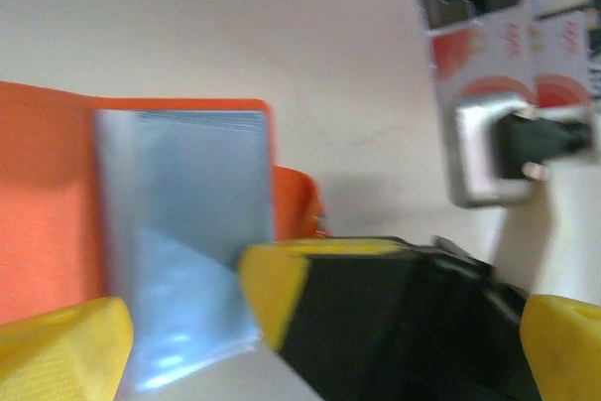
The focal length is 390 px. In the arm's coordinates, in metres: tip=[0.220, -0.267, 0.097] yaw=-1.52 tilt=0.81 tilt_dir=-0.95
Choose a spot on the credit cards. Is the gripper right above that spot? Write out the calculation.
Credit cards: at (526, 13)
Spot straight below the gripper: (197, 258)
Gap right in the picture ≈ 0.182 m
Gap up in the picture ≈ 0.119 m
Picture right, in the arm's axes = (cos(yaw), sin(yaw)) = (cos(-1.52), sin(-1.52)) = (0.051, -0.999)
Picture up, in the arm's axes = (-sin(yaw), cos(yaw)) = (0.999, 0.051)
Move = gap right × picture right + gap up × picture up = 0.182 × (0.051, -0.999) + 0.119 × (0.999, 0.051) = (0.128, -0.176) m
Target = tip + move = (0.220, -0.267) + (0.128, -0.176) = (0.348, -0.443) m
Length of the move = √(0.128² + (-0.176)²) = 0.218 m
Lined up (within 0.02 m)? 0.218 ≥ 0.02, so no
